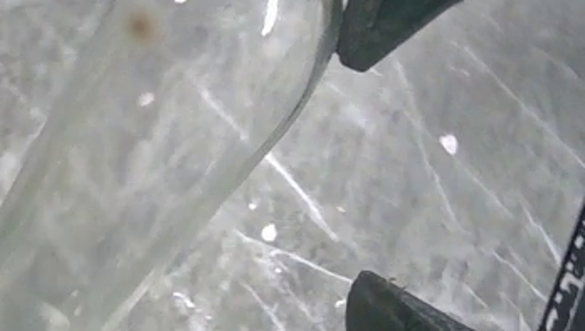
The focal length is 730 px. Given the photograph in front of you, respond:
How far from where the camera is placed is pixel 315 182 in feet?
1.201

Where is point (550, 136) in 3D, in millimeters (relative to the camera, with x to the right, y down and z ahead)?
(131, -14, 404)

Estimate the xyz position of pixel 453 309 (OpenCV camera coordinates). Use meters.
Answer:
(0.074, 0.069, 0.358)

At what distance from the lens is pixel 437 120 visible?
393mm

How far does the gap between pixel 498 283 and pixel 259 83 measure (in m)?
0.239

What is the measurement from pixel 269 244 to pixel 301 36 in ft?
0.642

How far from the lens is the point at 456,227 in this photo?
374 millimetres

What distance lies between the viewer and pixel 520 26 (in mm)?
425

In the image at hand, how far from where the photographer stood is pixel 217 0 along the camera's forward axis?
0.161 metres

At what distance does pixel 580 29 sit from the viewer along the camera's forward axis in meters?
0.433

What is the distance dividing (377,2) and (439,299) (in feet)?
0.705

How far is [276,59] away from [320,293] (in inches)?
7.87

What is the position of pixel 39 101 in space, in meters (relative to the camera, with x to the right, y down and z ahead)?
(-0.126, -0.032, 0.349)

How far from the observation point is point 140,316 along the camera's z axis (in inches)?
12.74

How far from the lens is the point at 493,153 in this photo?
0.393 meters

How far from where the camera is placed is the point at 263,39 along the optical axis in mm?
163
